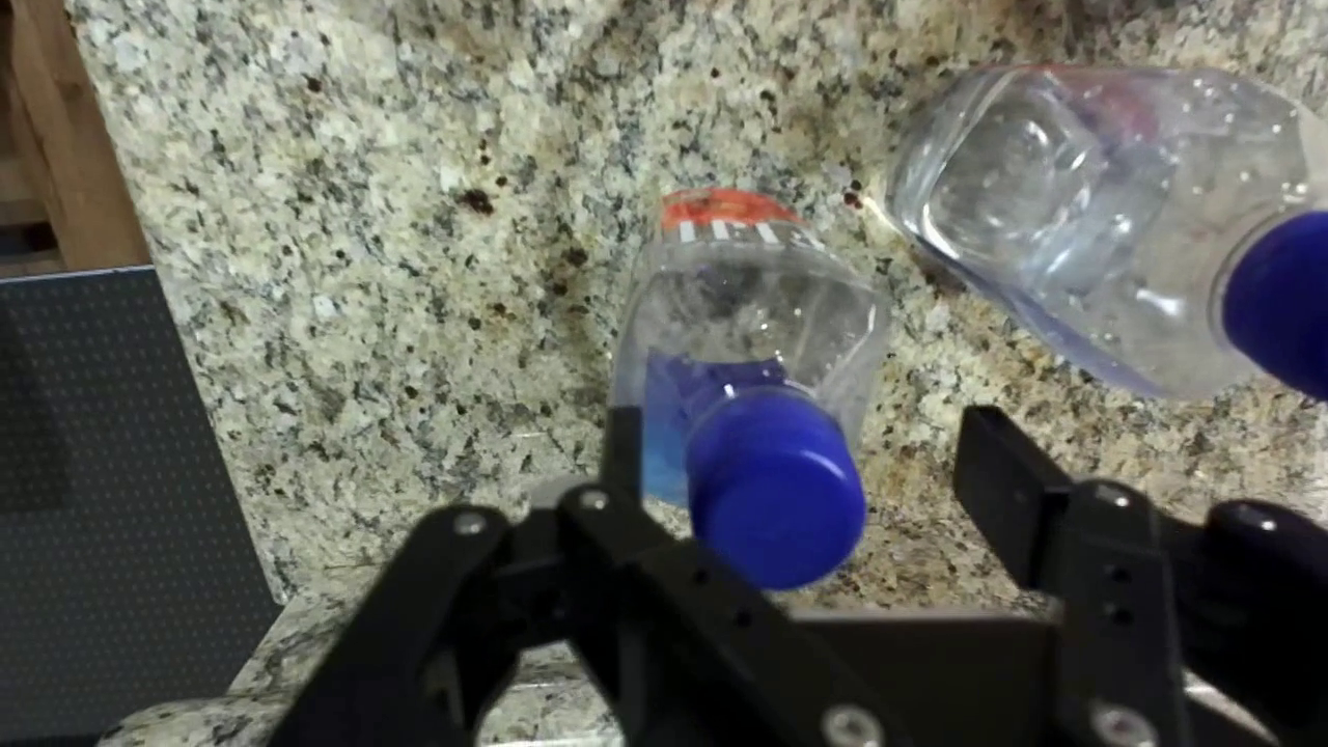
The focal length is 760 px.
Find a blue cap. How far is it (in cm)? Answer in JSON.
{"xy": [776, 499], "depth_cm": 12.6}
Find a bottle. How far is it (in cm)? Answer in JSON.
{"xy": [753, 317], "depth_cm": 16.5}
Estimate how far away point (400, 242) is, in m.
0.292
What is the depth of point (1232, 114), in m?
0.147
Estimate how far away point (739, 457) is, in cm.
12.5
